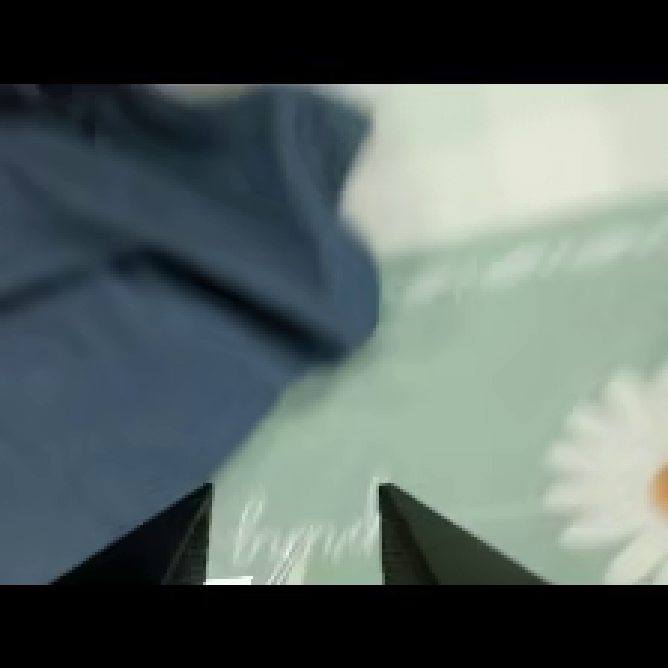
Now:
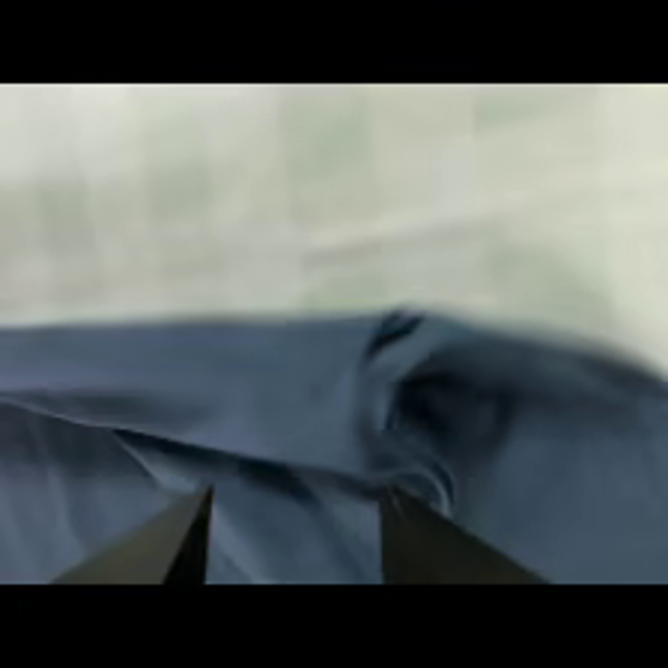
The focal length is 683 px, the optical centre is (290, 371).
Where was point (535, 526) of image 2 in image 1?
[247, 183]
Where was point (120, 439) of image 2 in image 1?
out of view
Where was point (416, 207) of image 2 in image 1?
out of view
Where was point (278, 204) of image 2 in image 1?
out of view
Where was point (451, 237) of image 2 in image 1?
out of view
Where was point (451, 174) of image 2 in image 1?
out of view
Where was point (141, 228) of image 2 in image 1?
out of view
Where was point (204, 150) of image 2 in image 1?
out of view
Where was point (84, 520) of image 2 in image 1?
out of view
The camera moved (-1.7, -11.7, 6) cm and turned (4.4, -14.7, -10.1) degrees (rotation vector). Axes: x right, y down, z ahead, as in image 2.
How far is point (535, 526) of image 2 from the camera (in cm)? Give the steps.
Match in image 1: (247, 183)
Lens distortion: small
Without the rotation = (247, 183) rotated by (-4.4, 14.7, 10.1) degrees = (452, 246)
Shift in y = 246 - 526 = -280 px
Pixels from centre = 246 - 371 = -125 px
Depth = (focal length * move down - pixels from centre * move ahead) / shift = (683 * (-11.7) - (-125) * 6) / (-280) = (-7991.1 - (-750)) / (-280) = -7241.1 / (-280) = 25.9 cm
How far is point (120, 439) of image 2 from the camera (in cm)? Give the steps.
Match in image 1: out of view, so can't triangulate
Depth by eye ≈ 38.0 cm
